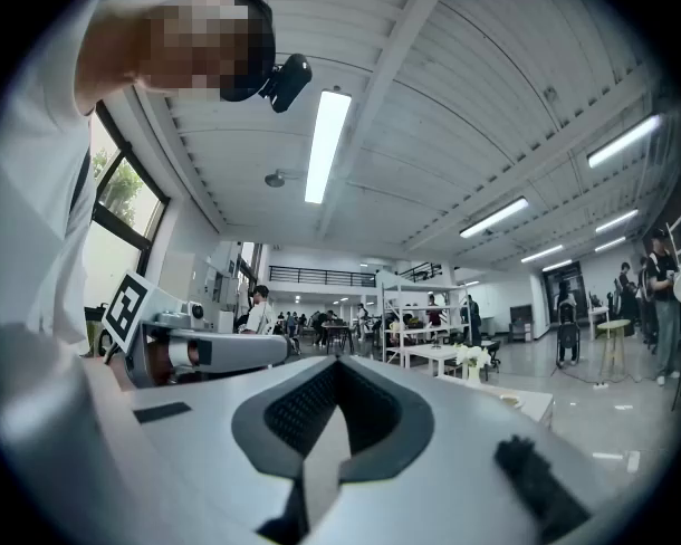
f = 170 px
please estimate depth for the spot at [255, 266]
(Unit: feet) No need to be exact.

19

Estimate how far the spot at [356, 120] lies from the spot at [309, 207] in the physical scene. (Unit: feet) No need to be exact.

5

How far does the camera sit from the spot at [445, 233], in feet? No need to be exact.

11

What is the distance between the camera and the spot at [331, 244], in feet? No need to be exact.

11

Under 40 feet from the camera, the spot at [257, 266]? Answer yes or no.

yes

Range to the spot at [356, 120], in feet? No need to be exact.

4

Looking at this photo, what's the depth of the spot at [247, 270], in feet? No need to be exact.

18

